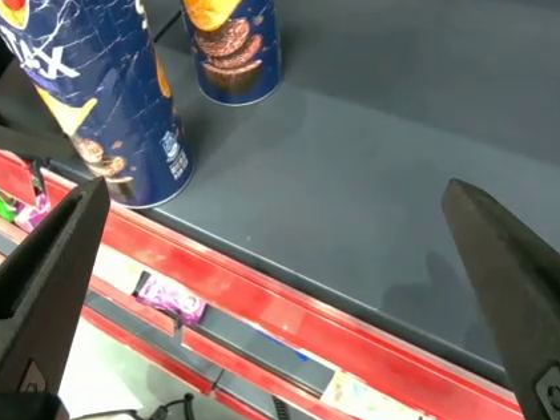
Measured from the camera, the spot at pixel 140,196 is 26.1 centimeters away.
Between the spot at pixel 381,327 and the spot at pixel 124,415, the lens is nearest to the spot at pixel 381,327.
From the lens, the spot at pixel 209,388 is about 98.9 centimeters away.
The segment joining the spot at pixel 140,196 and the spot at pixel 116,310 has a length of 90.5 centimeters.
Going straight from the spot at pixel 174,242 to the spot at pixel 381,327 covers 12.8 centimeters.
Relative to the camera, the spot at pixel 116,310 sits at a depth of 106.4 centimeters.
